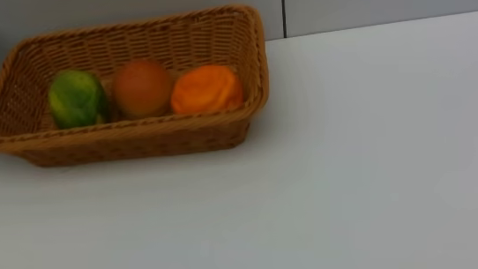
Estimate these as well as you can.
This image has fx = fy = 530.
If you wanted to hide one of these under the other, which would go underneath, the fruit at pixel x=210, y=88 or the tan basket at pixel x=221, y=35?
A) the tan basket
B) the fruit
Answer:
B
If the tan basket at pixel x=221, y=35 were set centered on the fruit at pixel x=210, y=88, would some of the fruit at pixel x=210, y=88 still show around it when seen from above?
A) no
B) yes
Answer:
A
